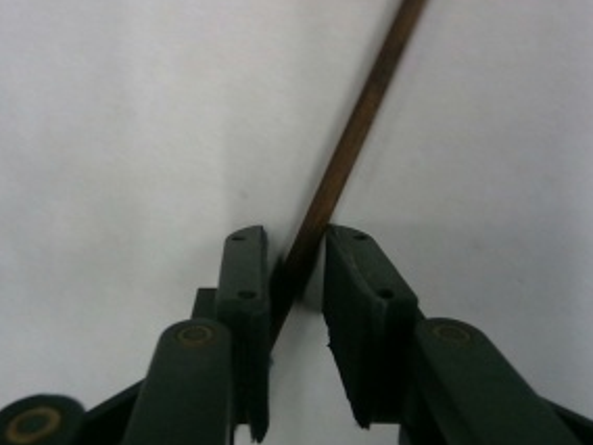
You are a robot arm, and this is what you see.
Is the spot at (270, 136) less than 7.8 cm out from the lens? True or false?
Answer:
false
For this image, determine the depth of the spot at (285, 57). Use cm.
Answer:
The spot at (285, 57) sits about 10.2 cm away.
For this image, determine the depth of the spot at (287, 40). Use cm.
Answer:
Estimated at 10.1 cm.
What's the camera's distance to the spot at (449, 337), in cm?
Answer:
Somewhere near 6.9 cm.
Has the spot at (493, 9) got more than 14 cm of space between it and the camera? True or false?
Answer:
false
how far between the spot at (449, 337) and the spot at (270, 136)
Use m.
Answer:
0.059 m or so.
